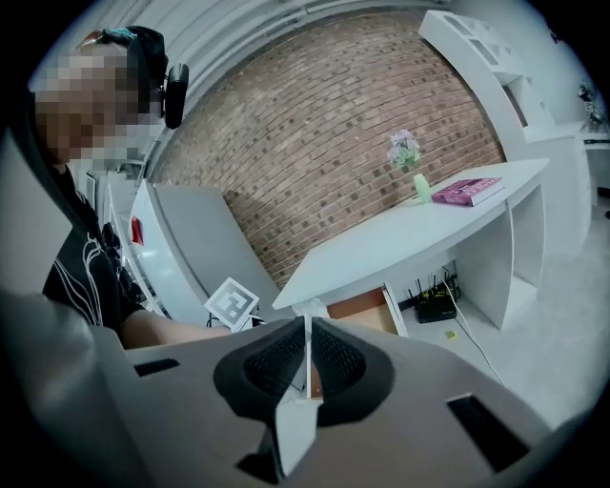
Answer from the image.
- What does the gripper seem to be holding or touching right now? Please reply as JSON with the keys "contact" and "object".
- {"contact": true, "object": "white handle-like piece at the front of the open drawer"}
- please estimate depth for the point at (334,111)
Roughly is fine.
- 770 millimetres.
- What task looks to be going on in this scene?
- Someone seems to be using a gripper to open or close a desk drawer.
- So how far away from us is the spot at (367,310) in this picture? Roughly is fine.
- 512 millimetres.
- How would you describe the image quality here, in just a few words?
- Fisheye-distorted, slightly soft, dark corners
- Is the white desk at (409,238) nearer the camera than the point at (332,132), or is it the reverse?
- The white desk at (409,238).
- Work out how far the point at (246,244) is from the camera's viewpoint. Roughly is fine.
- 1040 millimetres.
